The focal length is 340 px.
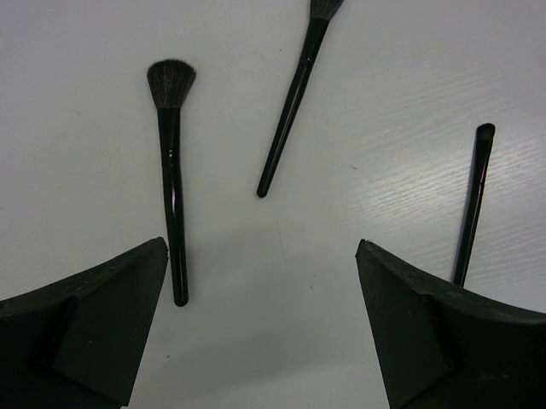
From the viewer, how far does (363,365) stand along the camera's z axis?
0.771 feet

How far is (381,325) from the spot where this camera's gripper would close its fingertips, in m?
0.059

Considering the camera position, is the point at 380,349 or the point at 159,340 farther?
the point at 159,340

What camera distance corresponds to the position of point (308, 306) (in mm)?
243

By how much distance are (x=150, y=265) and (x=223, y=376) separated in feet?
0.513

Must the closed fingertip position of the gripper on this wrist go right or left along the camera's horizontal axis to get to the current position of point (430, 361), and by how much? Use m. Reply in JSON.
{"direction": "right", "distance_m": 0.044}

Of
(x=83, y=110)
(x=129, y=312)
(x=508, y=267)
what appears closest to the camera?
(x=129, y=312)

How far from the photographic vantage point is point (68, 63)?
28.3 cm

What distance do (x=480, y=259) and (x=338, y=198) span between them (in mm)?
106

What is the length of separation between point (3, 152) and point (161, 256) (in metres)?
0.243

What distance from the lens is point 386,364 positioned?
11.2 cm

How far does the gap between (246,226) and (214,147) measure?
66 mm

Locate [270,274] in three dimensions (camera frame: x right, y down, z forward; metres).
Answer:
(-0.004, 0.052, 0.248)

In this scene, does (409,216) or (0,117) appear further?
(0,117)

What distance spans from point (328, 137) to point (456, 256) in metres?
0.124

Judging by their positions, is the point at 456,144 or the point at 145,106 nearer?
the point at 456,144

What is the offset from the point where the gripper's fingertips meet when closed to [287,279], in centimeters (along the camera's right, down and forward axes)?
(1.5, 3.6, 9.7)

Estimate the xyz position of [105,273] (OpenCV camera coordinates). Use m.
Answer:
(-0.052, 0.021, 0.102)

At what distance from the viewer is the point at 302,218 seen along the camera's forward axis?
0.812 ft

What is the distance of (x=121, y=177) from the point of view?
0.883 ft

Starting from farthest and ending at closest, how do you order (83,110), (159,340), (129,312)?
(83,110)
(159,340)
(129,312)

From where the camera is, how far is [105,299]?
0.098 meters

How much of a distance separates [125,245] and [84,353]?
19.1 centimetres

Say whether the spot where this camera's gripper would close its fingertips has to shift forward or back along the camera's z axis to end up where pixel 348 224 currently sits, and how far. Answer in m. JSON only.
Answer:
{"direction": "forward", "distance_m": 0.094}

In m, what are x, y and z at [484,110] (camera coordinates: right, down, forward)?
(0.148, -0.067, 0.235)

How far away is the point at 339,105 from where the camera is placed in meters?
0.249

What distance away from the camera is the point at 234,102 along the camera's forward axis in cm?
26.0
